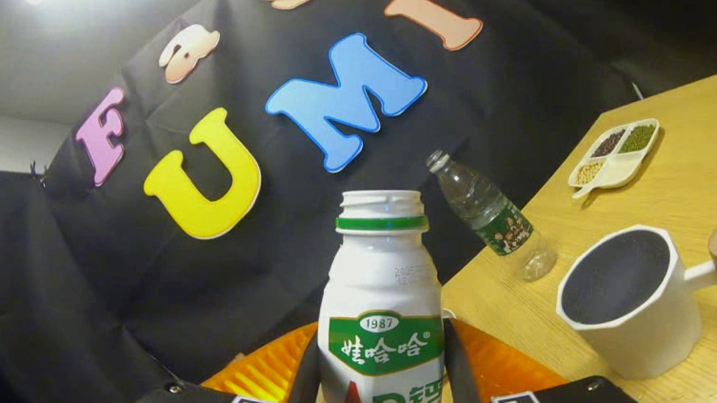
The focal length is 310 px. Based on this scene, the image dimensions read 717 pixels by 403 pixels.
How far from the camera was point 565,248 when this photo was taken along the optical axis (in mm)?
348

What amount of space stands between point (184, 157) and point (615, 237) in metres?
0.877

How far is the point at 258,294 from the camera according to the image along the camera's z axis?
69.9 centimetres

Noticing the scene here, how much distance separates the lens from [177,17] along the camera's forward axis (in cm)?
78.5

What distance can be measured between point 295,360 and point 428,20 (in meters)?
0.942

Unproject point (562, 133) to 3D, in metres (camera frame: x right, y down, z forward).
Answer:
(0.546, -0.213, 0.698)

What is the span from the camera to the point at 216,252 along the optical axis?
0.712 metres

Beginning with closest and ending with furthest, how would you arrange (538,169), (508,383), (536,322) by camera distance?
(508,383), (536,322), (538,169)

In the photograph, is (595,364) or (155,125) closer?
(595,364)

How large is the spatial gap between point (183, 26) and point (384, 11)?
2.243 ft

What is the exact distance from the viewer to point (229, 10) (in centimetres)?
77.2

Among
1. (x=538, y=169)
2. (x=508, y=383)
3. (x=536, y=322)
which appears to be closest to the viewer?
(x=508, y=383)

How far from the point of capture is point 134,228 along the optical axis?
726mm

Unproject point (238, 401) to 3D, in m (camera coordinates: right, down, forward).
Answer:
(-0.036, 0.064, 0.066)

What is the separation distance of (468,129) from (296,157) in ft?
1.386

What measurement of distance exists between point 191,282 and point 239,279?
14.6 centimetres

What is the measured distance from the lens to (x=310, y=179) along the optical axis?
71.9 cm

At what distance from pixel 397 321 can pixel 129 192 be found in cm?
94.1

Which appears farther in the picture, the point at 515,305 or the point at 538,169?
the point at 538,169

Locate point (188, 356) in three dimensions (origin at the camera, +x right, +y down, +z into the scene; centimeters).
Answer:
(-50.1, 50.1, 68.8)

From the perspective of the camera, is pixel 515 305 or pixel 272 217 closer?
pixel 515 305

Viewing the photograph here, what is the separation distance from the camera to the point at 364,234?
11.3 centimetres

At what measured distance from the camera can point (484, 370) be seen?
3.40 inches
